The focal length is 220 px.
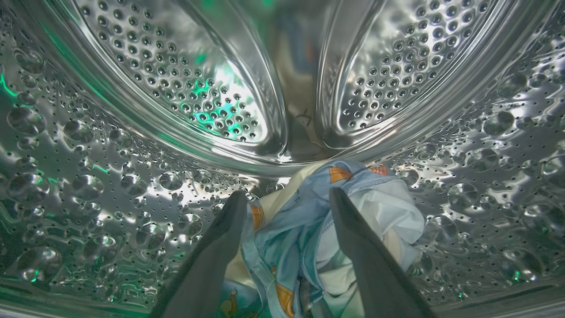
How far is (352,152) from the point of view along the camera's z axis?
0.923ft

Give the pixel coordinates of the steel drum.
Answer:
(88, 185)

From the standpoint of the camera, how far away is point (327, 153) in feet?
0.951

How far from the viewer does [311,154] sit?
0.954 feet
